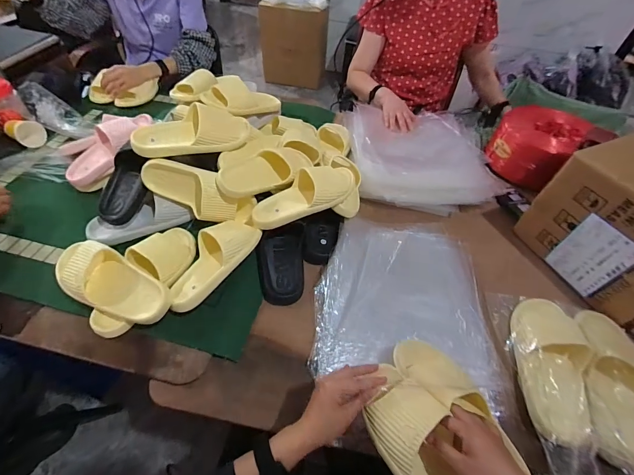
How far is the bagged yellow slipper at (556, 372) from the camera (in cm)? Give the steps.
Edges: (543, 299), (571, 446)
Physical size parallel to the image plane ≈ 27.0 cm
Size in the image = √((571 − 543)² + (446 − 299)²) = 150 px
Focal length ≈ 320 px
Distance from the camera = focal length × physical size / size in the image = 320 × 27.0 / 150 = 57.6 cm
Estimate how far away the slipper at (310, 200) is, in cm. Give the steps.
Edges: (251, 212), (354, 175)
Physical size parallel to the image plane ≈ 24.2 cm
Size in the image = √((354 − 251)² + (212 − 175)²) = 109 px
Distance from the camera = focal length × physical size / size in the image = 320 × 24.2 / 109 = 71.0 cm
